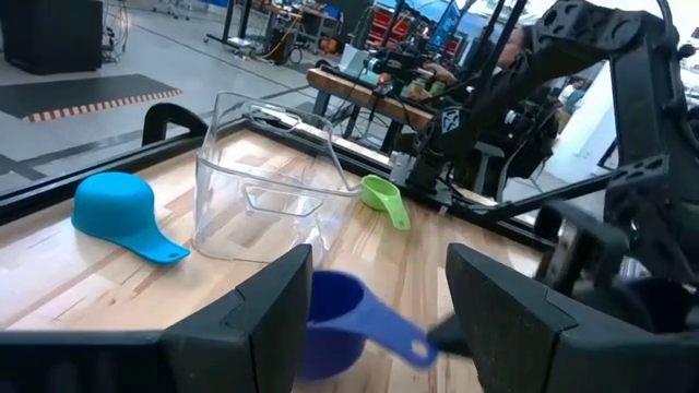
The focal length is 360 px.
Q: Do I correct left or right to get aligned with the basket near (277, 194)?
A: I'd say left.
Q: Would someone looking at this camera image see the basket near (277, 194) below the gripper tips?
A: No.
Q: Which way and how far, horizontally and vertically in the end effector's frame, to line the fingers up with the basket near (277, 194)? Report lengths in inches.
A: The gripper should go 3.2 in to the left and 2.2 in down.
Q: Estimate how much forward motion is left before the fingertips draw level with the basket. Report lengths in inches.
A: Close to 8.7 in.
